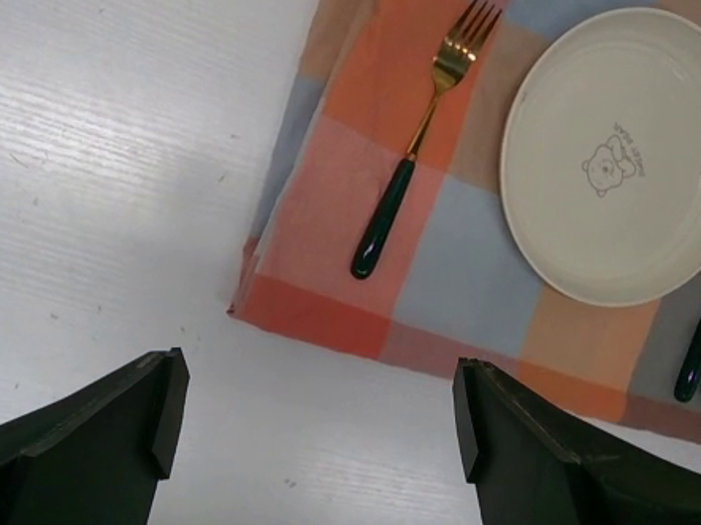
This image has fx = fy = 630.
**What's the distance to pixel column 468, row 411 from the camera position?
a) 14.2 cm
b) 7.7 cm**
a)

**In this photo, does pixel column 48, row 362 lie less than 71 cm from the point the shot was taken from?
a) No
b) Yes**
b)

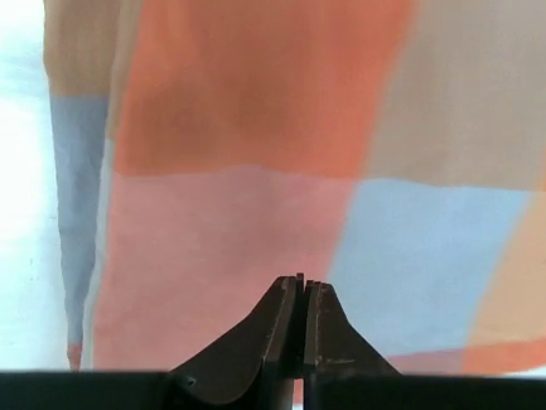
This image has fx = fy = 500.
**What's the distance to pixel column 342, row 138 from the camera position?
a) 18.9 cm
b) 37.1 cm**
a)

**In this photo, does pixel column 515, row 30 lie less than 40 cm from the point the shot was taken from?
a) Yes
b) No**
a)

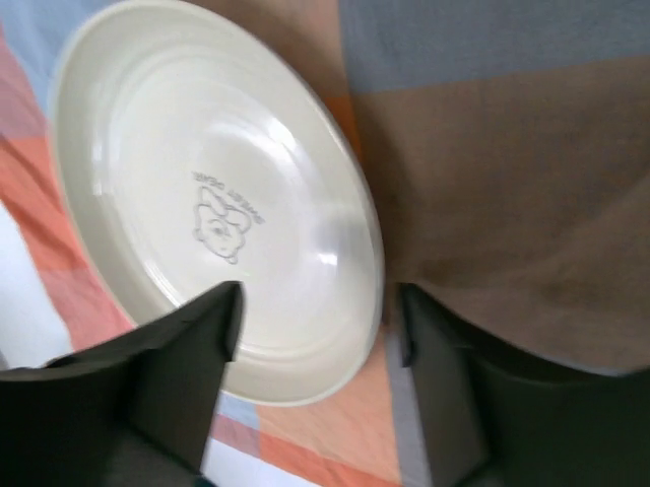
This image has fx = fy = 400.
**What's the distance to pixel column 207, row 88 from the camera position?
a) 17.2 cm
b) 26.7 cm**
a)

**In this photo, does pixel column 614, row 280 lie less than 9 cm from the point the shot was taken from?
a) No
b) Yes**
a)

